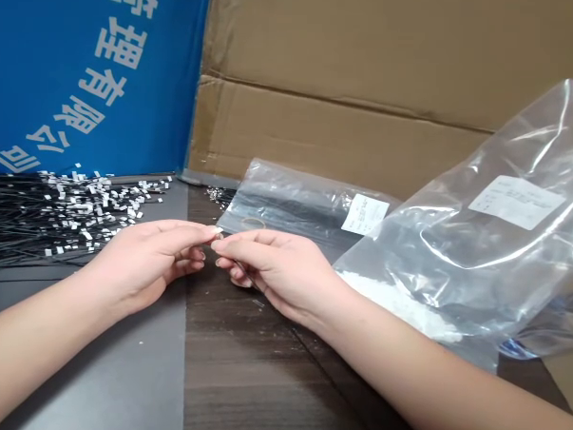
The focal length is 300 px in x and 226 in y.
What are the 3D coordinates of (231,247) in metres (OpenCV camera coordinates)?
(-0.048, 0.036, 0.260)

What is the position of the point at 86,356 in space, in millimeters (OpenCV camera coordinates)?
(-161, 150, 199)

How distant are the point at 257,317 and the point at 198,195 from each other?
265 mm

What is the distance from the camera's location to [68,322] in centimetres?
17.0

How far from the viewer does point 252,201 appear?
0.430 meters

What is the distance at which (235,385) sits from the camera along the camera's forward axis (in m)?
0.221

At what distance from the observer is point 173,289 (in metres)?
0.288

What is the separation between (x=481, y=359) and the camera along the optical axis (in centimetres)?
32.8

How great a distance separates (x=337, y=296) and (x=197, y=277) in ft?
0.503

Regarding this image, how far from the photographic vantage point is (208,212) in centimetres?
42.4

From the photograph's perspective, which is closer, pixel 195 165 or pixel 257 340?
pixel 257 340

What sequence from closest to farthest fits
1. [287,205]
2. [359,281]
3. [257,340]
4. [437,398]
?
[437,398] → [257,340] → [359,281] → [287,205]

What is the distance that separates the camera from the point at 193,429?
18.3cm

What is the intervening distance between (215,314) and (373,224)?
0.271 m

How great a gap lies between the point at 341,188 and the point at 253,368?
32.4 centimetres

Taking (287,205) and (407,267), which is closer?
(407,267)

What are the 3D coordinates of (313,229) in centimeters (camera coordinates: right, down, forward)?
(3.5, 2.6, 43.3)

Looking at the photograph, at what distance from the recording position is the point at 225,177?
1.526 feet

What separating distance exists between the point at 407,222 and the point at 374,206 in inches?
2.47

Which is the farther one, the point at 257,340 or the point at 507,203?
the point at 507,203

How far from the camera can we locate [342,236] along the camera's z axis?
0.434 meters

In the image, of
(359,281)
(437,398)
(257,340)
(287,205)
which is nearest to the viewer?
(437,398)

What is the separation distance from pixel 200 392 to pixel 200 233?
17.3 centimetres
